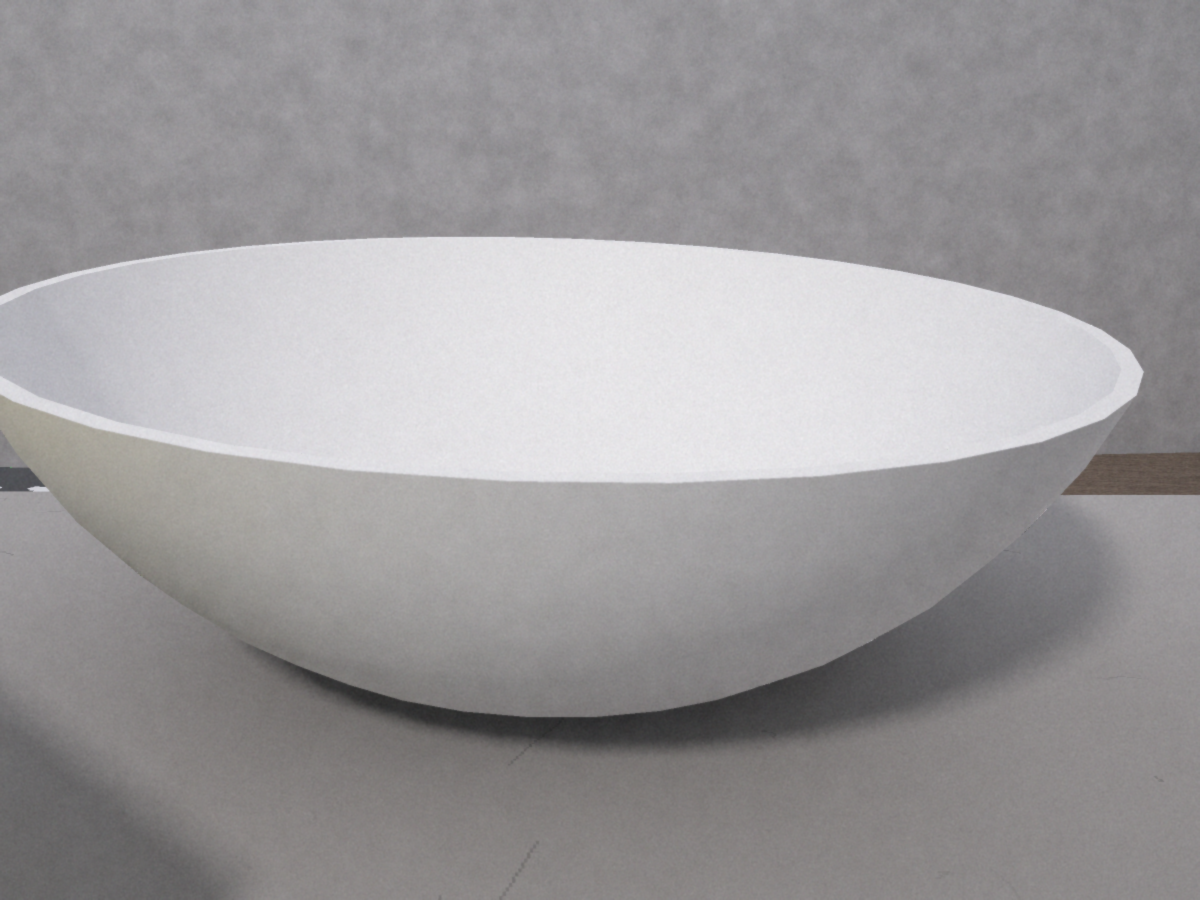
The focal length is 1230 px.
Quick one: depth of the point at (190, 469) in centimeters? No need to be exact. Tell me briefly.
The depth is 13 centimetres.

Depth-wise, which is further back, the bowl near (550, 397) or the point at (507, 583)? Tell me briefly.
That would be the bowl near (550, 397).

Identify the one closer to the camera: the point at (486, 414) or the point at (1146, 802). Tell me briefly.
That would be the point at (1146, 802).

